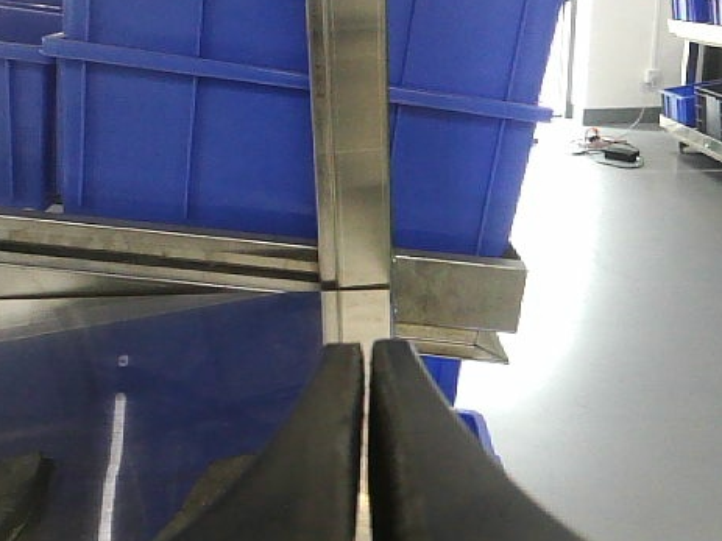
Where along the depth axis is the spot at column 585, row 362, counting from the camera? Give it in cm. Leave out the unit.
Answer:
239.2
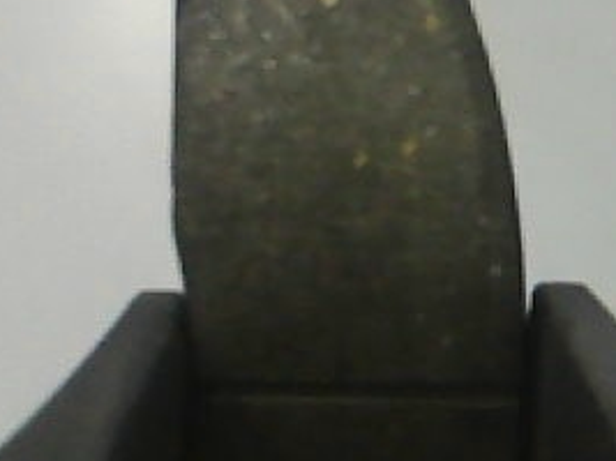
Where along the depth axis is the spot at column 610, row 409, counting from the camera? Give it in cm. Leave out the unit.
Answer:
9.5
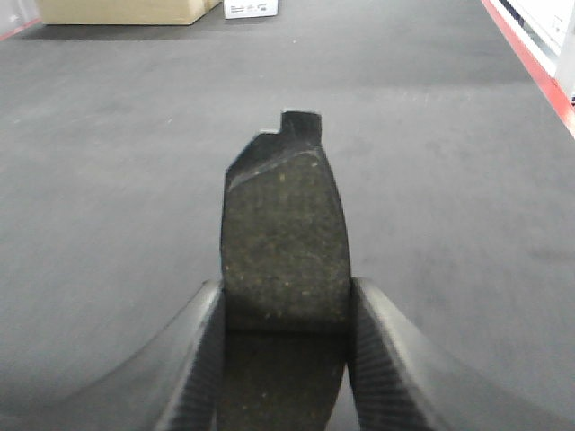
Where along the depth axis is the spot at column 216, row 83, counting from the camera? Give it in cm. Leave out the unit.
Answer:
85.3
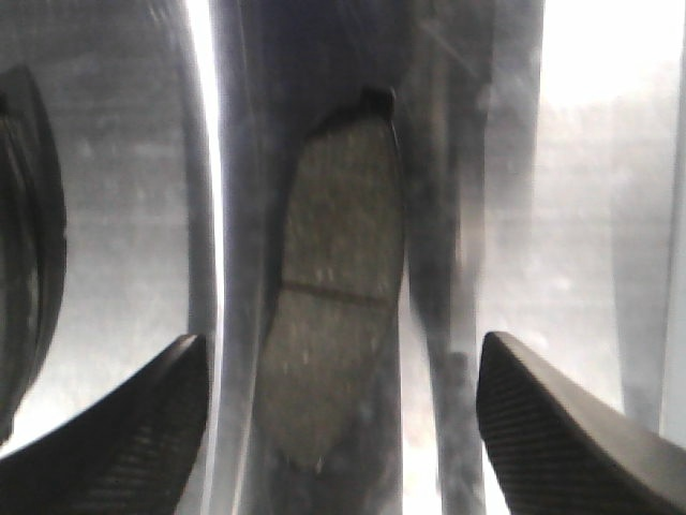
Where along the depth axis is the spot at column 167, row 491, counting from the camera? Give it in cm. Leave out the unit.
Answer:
9.3
